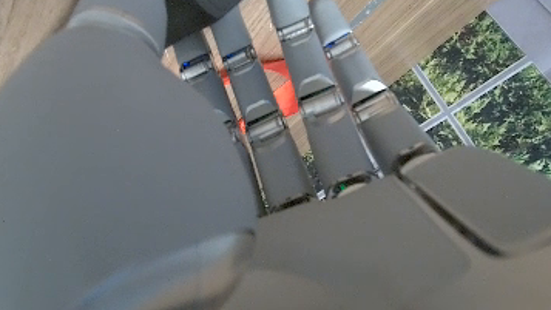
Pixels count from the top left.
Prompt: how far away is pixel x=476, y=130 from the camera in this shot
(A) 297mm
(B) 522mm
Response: B

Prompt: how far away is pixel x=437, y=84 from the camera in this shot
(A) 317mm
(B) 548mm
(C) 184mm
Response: B

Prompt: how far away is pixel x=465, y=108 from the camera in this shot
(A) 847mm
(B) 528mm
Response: B

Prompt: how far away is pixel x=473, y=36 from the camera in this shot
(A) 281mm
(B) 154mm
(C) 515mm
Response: C

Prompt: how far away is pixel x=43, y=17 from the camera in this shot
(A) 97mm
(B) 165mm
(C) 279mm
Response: B

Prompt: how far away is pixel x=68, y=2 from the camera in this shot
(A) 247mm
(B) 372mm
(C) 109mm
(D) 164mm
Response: D

